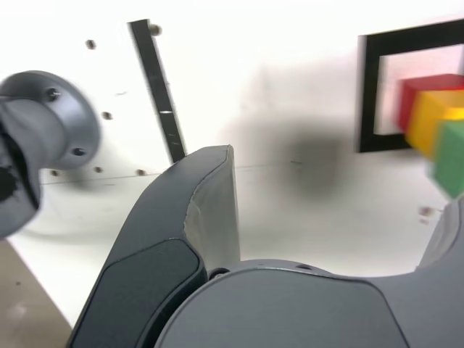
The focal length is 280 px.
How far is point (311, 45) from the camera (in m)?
0.233
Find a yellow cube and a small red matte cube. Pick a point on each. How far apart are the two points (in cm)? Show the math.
Yellow cube: at (436, 106), depth ≈ 19.0 cm
Small red matte cube: at (446, 81), depth ≈ 21.8 cm
Gap in the image plane ≈ 3.9 cm
Depth gap = 21.8 - 19.0 = 2.8 cm
Distance = √(gap in the image plane² + depth gap²) = √(3.9² + 2.8²) = 4.8 cm
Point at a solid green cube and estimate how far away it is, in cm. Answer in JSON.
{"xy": [448, 174], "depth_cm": 18.0}
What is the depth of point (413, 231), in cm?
31.5
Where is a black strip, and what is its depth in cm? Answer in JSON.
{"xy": [146, 43], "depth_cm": 24.7}
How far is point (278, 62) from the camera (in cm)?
24.2
